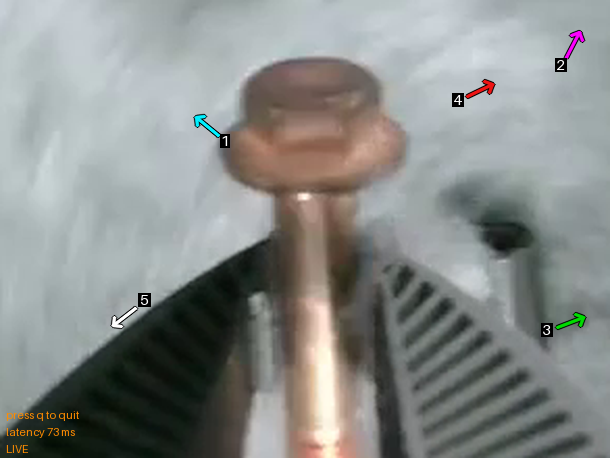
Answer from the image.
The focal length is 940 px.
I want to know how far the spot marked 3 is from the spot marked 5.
10.4 cm
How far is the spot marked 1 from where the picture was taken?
19.0 cm
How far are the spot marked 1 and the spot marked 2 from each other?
8.0 cm
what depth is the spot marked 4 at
19.0 cm
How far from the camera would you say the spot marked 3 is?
21.3 cm
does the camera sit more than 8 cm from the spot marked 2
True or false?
True
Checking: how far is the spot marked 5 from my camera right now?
20.7 cm
